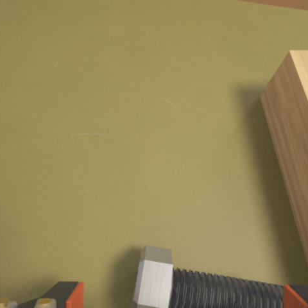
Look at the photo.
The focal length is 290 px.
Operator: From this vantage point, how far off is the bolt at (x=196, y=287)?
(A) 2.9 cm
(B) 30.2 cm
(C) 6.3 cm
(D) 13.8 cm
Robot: D
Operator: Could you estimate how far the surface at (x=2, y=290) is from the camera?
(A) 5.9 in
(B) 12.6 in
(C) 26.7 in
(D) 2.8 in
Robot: A
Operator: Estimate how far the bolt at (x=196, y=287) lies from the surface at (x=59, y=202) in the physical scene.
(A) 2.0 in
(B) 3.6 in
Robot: B
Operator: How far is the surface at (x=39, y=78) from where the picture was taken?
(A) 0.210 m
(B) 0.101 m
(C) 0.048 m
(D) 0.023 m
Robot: A
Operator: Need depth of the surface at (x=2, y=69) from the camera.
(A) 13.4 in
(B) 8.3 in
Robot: B
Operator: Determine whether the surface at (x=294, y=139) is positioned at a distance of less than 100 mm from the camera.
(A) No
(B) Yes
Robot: A
